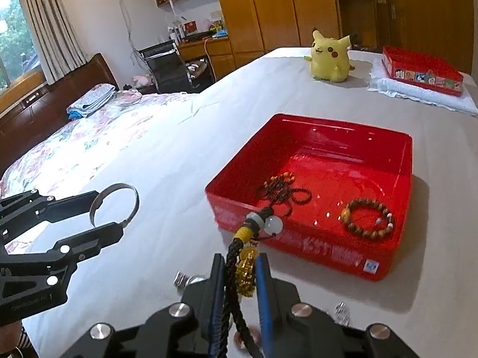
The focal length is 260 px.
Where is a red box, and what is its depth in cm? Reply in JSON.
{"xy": [344, 162], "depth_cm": 41.8}
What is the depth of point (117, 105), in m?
2.048
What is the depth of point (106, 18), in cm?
209.4
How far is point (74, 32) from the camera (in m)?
1.822
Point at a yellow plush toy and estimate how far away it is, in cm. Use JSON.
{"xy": [328, 59], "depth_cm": 63.0}
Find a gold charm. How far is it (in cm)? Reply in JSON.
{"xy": [244, 275], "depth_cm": 11.6}
